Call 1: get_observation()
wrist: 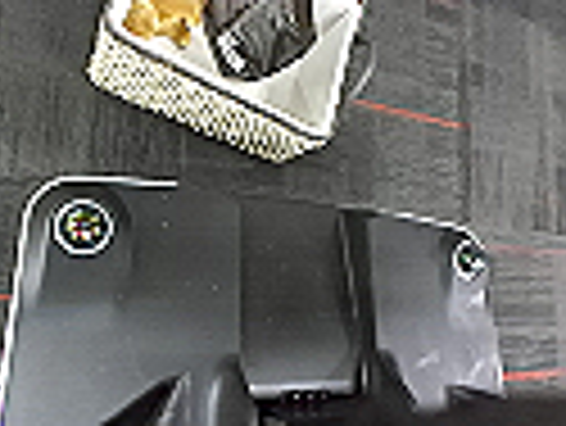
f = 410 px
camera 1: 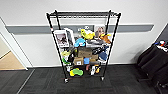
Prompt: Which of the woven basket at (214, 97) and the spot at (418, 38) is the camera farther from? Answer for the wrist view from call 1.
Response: spot at (418, 38)

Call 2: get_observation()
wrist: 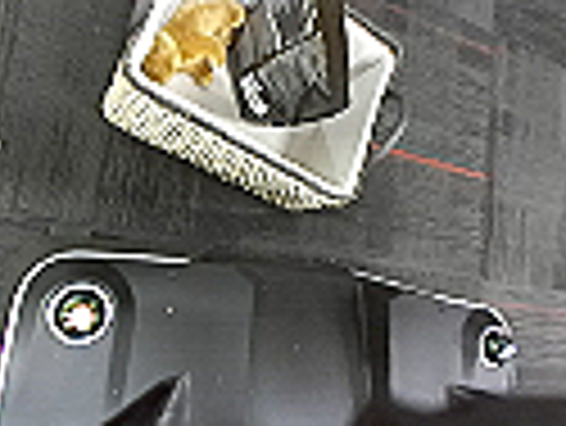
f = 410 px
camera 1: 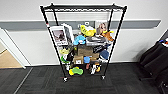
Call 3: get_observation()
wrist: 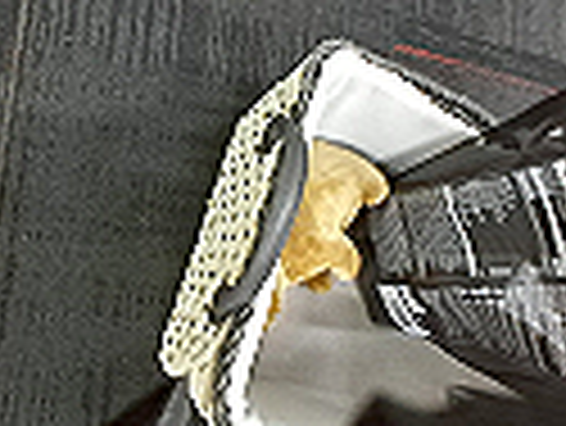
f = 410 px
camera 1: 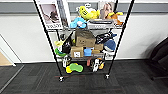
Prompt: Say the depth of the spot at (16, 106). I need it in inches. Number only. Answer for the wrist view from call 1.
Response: 23.7

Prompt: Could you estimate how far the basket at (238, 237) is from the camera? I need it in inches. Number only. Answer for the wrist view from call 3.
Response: 12.1

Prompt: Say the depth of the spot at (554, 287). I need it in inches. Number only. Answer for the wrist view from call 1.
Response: 48.2

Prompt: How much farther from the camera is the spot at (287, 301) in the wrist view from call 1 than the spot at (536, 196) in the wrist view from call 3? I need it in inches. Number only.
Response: 9.1

